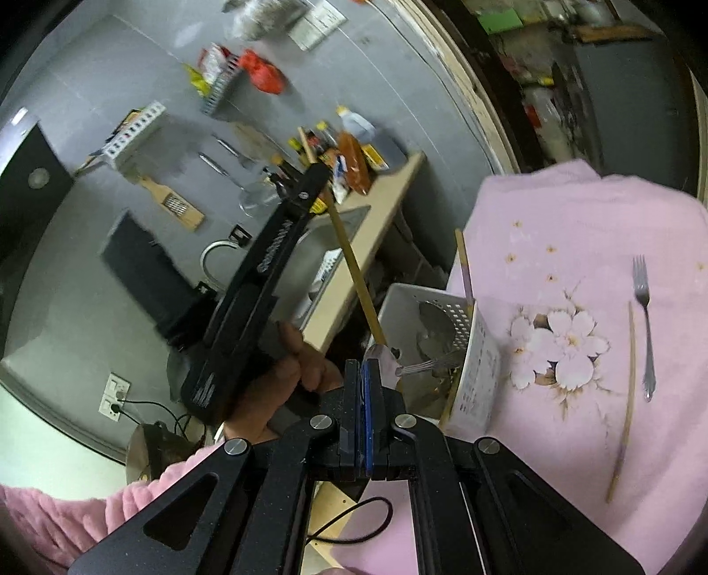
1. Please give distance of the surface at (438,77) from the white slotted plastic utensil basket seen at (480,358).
0.653 m.
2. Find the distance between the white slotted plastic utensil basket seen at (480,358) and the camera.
0.230 m.
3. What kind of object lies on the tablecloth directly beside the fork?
A thin, light-brown stick
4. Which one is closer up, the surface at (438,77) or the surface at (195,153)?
The surface at (438,77).
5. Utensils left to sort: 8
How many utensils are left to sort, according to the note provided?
There are 8 utensils left to sort.
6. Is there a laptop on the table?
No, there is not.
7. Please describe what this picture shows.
The picture shows a kitchen with a table covered by a pink floral cloth, on which utensils and a white basket rest, while a person's hand holds a second black device beside the gripper in the foreground.
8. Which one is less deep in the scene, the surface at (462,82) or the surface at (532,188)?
The surface at (532,188).
